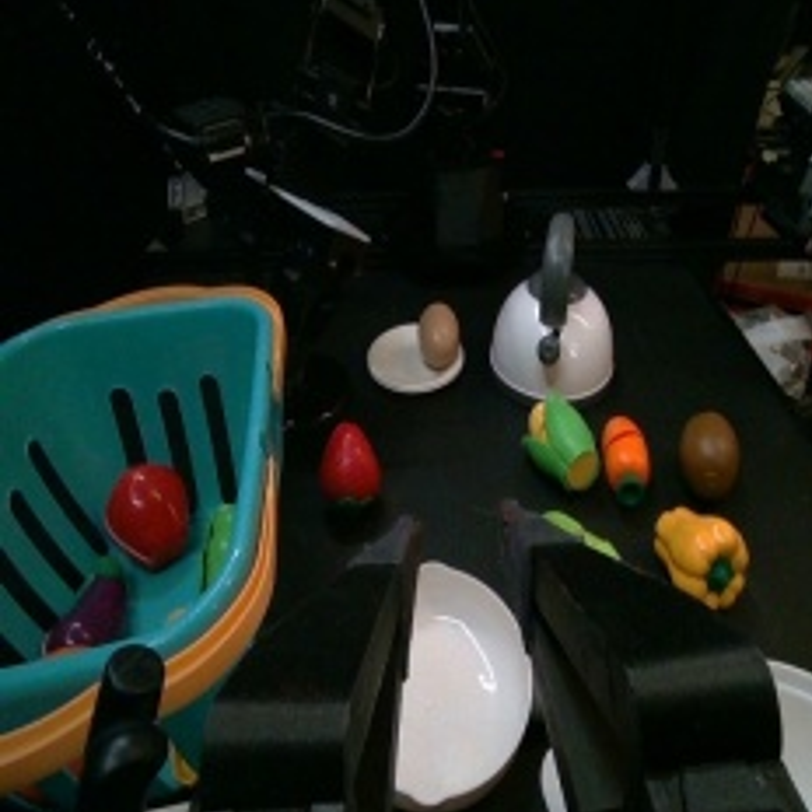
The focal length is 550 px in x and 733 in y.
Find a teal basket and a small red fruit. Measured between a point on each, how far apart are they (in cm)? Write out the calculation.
Teal basket: pixel (187, 379), depth ~ 39.3 cm
Small red fruit: pixel (351, 467), depth ~ 40.8 cm
Gap across the image ~ 12.5 cm
Depth gap = 40.8 - 39.3 = 1.5 cm
Distance = sqrt(gap across the image**2 + depth gap**2) = sqrt(12.5**2 + 1.5**2) = 12.6 cm
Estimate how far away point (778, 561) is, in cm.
40.1
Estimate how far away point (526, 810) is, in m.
0.295
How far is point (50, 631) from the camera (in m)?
0.324
